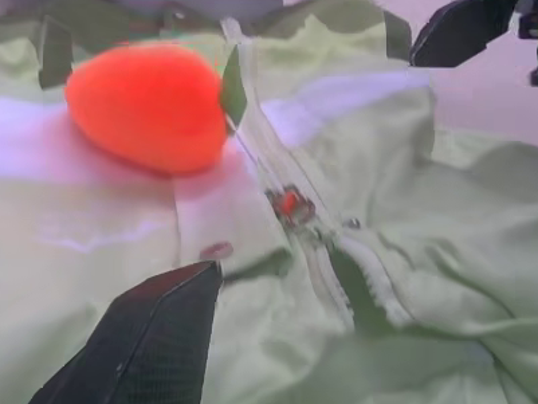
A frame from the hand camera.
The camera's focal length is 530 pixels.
**Question:** Before I do anything, I need to know how wide the orange plush toy is. Give it in millimetres.
**Answer:** 71 mm wide.

**Question:** Estimate the real-world distance between the orange plush toy at pixel column 145, row 102 and the zipper at pixel column 303, row 214. Give it in millimetres.
**Answer:** Estimated: 91 mm.

**Question:** Give the depth of the zipper at pixel column 303, row 214 relative to the camera. Give it in millimetres.
**Answer:** I'd say 234 mm.

